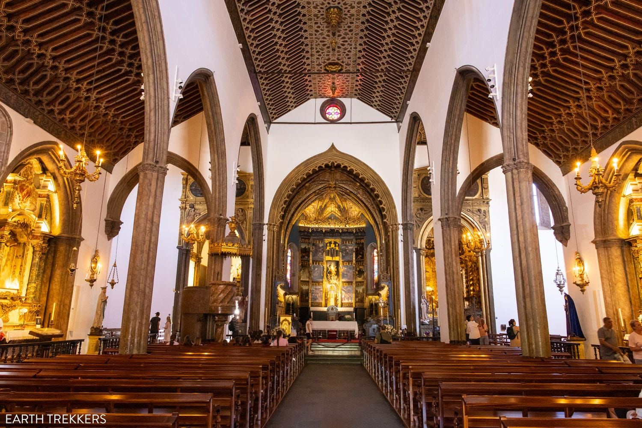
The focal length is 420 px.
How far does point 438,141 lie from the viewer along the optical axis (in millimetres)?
11742

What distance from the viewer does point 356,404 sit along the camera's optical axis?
6492mm

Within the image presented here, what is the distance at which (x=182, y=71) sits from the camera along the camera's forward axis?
8352 millimetres

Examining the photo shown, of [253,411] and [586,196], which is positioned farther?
[586,196]

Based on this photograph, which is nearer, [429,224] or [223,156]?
[223,156]

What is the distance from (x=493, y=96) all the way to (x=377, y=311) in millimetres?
15280

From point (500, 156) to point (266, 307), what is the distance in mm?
10057

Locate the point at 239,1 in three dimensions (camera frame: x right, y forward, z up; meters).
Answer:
(-2.14, 11.17, 5.61)

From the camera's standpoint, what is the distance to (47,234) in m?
10.8

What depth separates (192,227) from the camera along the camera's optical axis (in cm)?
1568

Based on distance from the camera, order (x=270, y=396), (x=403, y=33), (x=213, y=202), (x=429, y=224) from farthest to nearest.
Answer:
(x=429, y=224) > (x=403, y=33) > (x=213, y=202) > (x=270, y=396)

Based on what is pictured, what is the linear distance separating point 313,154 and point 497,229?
8.10 meters

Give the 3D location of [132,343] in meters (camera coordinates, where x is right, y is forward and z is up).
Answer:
(-2.90, 6.53, -1.99)

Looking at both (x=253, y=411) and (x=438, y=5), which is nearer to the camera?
(x=253, y=411)

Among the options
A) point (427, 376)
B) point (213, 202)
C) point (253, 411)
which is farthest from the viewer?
point (213, 202)

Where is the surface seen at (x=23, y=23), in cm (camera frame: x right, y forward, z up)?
(-518, 739, 331)

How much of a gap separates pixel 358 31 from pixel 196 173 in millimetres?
7034

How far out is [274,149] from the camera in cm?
1788

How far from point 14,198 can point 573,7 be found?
12729 millimetres

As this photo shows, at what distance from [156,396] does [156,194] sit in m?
4.90

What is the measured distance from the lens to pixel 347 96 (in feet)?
60.1

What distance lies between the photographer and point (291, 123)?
18125 mm

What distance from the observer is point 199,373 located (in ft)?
13.7
